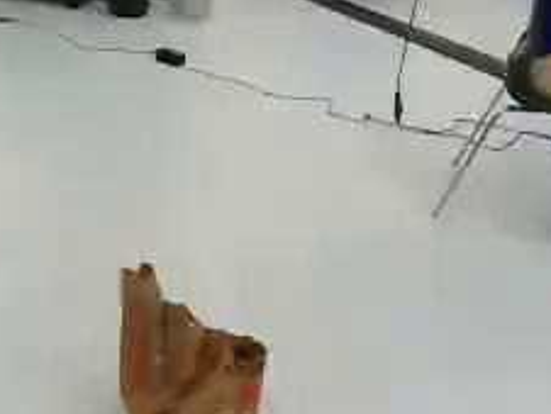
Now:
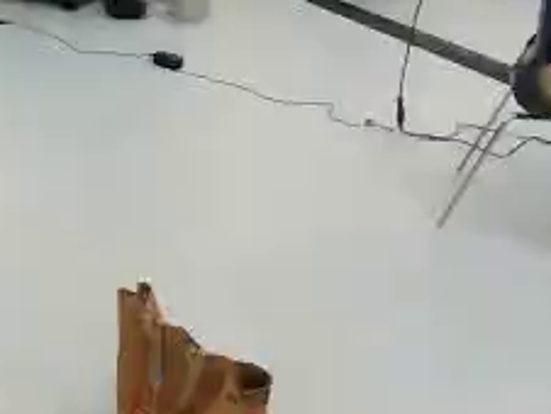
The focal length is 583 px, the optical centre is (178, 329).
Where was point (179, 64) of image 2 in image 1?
[181, 60]
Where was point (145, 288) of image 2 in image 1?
[147, 268]
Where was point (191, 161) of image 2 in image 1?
[192, 155]
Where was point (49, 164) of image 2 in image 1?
[54, 157]
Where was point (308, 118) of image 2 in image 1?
[307, 113]
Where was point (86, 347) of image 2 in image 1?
[90, 330]
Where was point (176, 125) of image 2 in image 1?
[178, 120]
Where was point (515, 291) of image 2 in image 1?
[507, 278]
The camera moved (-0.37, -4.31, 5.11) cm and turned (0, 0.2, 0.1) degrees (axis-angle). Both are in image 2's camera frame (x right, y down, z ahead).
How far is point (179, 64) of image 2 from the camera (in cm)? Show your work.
In image 1: (181, 60)
Lens distortion: small
With the camera's turn undone = (181, 60) rotated by (0, -0.2, -0.1) degrees = (178, 60)
Disparity in y = 60 - 64 = -4 px, too small to triangulate
Depth by eye: about 329.6 cm
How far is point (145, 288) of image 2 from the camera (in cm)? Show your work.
In image 1: (147, 268)
Lens distortion: small
With the camera's turn undone = (147, 268) rotated by (0, -0.2, -0.1) degrees = (145, 268)
Disparity in y = 268 - 288 = -20 px
Pixels from centre = 268 - 329 = -61 px
Depth = (focal length * move down - pixels from centre * move ahead) / disparity = (583 * (-4.31) - (-61) * 5.11) / (-20) = (-2512.73 - (-311.71)) / (-20) = -2201.02 / (-20) = 110.1 cm
